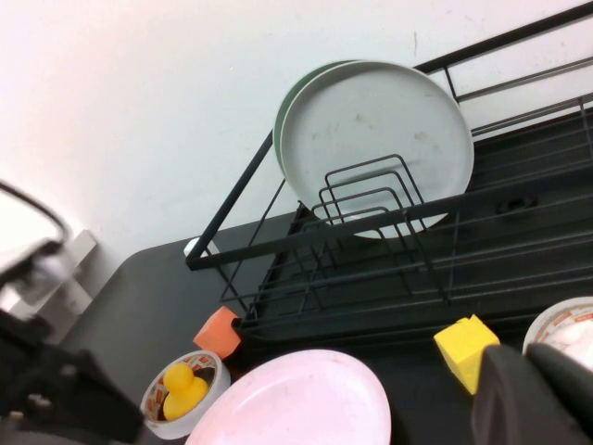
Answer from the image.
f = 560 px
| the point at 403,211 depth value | 419mm |
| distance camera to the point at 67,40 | 759mm |
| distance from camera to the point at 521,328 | 446mm |
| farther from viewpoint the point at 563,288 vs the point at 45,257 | the point at 563,288 |
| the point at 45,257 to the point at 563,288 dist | 390mm |
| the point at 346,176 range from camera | 600mm |
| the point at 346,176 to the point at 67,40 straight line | 440mm |
